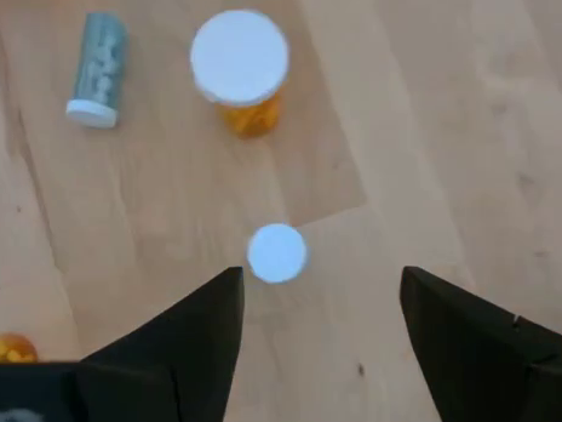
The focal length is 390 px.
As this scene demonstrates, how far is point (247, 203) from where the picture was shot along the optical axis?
0.237 m

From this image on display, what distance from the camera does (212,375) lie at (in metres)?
0.076

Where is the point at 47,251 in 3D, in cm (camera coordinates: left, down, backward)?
(13.9, 2.4, -23.3)

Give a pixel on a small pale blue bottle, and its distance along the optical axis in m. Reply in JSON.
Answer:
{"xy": [279, 254], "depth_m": 0.174}

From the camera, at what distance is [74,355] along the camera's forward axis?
0.744ft

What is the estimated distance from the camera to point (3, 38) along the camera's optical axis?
0.246 metres

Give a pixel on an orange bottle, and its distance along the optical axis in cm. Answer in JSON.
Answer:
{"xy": [242, 64], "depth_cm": 17.8}

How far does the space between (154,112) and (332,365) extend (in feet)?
0.611

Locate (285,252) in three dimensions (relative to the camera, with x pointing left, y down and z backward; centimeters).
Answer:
(-0.2, 1.9, -17.5)

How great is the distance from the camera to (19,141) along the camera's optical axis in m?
0.240

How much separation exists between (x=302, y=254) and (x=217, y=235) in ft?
0.251

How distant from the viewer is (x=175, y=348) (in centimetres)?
6.2

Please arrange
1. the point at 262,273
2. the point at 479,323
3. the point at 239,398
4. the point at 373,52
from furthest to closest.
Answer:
the point at 373,52
the point at 239,398
the point at 262,273
the point at 479,323

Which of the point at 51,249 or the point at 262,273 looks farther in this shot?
the point at 51,249

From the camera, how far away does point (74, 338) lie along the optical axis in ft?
0.747

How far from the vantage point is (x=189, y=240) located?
23.4cm

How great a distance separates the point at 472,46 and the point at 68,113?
24.8 cm

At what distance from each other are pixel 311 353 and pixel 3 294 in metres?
0.185

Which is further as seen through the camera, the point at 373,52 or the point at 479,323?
the point at 373,52
